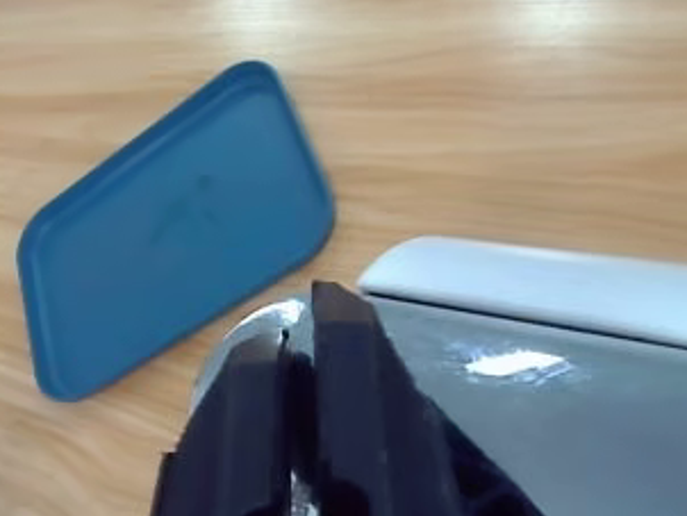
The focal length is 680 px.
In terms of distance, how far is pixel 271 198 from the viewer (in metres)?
0.41

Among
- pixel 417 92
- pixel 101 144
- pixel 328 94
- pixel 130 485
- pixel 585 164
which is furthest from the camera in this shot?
pixel 101 144

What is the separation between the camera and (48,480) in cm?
39.7

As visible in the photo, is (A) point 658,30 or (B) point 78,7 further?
(B) point 78,7

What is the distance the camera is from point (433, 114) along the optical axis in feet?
1.28

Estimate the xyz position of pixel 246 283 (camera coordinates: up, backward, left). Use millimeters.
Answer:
(-14, -393, 56)

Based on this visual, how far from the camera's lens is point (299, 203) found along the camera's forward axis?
402 mm

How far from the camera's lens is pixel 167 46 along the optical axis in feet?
1.68

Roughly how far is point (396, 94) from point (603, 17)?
0.358 ft

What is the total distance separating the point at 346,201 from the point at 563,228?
0.389 feet

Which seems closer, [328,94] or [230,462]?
[230,462]

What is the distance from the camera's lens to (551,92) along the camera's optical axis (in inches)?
14.38

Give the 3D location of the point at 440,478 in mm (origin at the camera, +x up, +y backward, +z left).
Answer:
(-24, -72, -11)

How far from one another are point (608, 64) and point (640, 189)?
0.07 metres

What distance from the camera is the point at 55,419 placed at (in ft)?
1.36

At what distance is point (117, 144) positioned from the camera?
494 millimetres

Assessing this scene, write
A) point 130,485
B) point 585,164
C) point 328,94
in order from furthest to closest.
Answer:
point 328,94, point 130,485, point 585,164

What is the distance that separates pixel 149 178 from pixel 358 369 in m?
0.41

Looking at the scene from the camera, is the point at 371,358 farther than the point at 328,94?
No

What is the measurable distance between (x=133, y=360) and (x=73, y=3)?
334 millimetres

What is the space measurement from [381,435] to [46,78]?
1.854ft

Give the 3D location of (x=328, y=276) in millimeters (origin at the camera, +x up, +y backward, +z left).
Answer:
(-10, -375, 8)

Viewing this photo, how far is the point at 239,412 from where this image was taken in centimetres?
8.2
